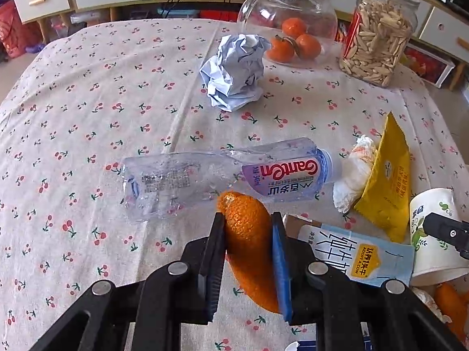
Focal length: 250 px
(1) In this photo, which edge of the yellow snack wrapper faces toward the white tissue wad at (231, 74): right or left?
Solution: left
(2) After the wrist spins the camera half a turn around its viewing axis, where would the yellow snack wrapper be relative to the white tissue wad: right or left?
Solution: left
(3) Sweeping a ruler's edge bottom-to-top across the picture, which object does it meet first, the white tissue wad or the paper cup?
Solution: the paper cup
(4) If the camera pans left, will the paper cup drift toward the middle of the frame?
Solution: no
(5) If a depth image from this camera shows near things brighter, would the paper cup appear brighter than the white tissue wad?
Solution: yes
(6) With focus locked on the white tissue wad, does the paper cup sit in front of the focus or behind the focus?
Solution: in front of the focus
